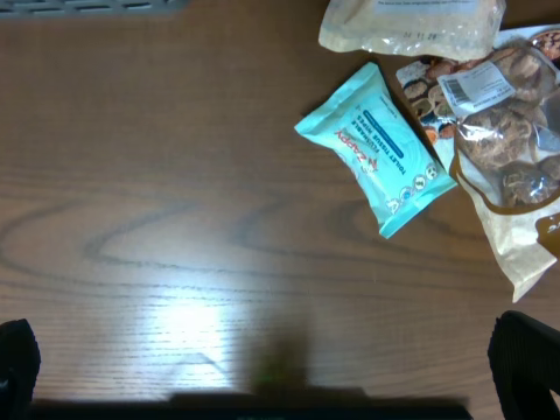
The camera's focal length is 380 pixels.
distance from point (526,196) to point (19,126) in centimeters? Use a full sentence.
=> In the real scene, point (526,196) and point (19,126) are separated by 43.9cm, point to point.
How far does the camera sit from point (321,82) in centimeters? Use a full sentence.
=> The distance from the camera to point (321,82) comes out to 33.7cm.
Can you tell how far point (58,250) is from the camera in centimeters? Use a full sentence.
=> Relative to the camera, point (58,250) sits at a depth of 34.9cm.
